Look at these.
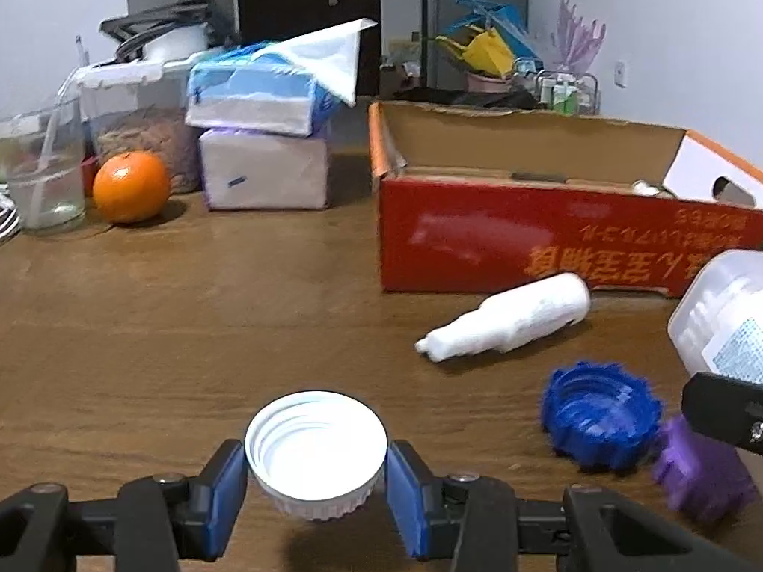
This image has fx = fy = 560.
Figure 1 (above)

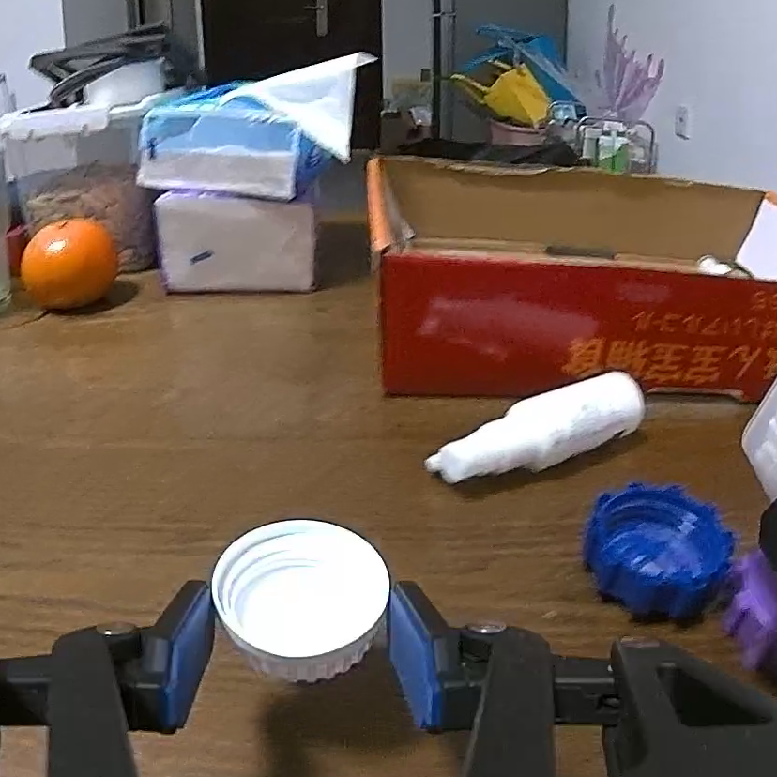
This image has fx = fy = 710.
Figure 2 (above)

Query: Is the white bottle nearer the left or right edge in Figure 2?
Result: right
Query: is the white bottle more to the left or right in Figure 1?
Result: right
